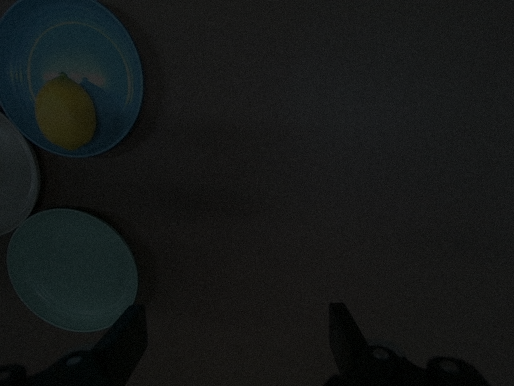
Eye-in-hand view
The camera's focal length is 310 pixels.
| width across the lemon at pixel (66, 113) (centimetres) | 6.9 |
